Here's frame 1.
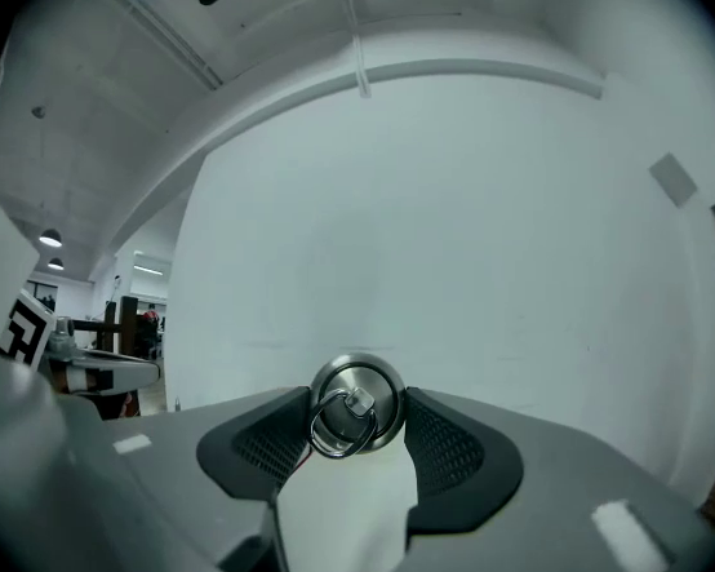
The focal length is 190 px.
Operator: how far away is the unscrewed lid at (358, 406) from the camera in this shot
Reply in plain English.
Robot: Along the camera's viewing axis, the unscrewed lid at (358, 406) is 9 cm out.
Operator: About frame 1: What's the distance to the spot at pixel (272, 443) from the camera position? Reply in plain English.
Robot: The camera sees the spot at pixel (272, 443) at a depth of 6 cm.
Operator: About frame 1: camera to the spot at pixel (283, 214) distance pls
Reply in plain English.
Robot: The camera depth at the spot at pixel (283, 214) is 59 cm.
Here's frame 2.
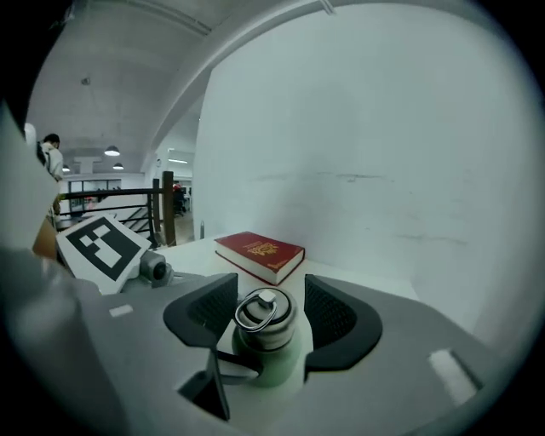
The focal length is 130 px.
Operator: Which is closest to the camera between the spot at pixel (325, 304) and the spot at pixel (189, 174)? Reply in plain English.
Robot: Checking the spot at pixel (325, 304) against the spot at pixel (189, 174), the one with less depth is the spot at pixel (325, 304).
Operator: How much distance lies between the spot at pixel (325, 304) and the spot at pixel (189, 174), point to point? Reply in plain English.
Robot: The direct distance between the spot at pixel (325, 304) and the spot at pixel (189, 174) works out to 553 cm.
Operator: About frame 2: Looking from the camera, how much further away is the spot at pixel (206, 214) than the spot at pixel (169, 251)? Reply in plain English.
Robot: From the viewpoint, the spot at pixel (206, 214) is farther than the spot at pixel (169, 251) by approximately 37 cm.
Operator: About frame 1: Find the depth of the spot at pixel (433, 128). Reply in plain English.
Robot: The image puts the spot at pixel (433, 128) at a depth of 50 cm.
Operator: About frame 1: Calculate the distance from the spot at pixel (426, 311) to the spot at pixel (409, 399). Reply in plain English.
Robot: The real-world distance between the spot at pixel (426, 311) and the spot at pixel (409, 399) is approximately 34 cm.
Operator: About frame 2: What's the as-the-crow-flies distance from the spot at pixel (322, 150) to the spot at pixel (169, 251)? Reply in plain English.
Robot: The distance from the spot at pixel (322, 150) to the spot at pixel (169, 251) is 63 cm.
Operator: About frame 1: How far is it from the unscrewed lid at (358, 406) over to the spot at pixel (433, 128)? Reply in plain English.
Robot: The vector from the unscrewed lid at (358, 406) to the spot at pixel (433, 128) has a length of 73 cm.
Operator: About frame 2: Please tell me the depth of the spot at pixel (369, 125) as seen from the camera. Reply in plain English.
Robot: Measured from the camera, the spot at pixel (369, 125) is 27 cm away.
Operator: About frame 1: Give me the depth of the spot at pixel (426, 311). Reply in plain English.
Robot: From the lens, the spot at pixel (426, 311) is about 41 cm away.
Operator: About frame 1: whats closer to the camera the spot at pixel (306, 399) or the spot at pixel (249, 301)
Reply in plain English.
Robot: Of the spot at pixel (306, 399) and the spot at pixel (249, 301), nearest the camera position is the spot at pixel (306, 399).
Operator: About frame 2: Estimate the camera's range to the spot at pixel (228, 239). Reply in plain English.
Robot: From the lens, the spot at pixel (228, 239) is about 45 cm away.
